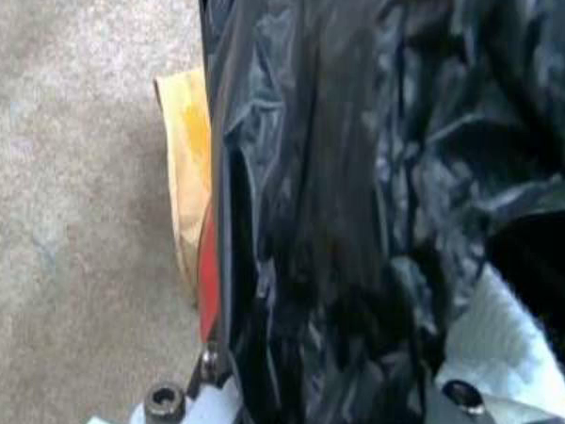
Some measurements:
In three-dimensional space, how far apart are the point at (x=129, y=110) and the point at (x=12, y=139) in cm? 12.1 cm
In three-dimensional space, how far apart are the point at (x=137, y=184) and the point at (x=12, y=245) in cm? 12.4 cm
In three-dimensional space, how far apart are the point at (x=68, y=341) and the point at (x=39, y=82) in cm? 23.1 cm
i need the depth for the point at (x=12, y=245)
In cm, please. 37.1 cm
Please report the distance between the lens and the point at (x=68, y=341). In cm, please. 35.2 cm
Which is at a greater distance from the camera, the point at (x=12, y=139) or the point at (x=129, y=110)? the point at (x=129, y=110)
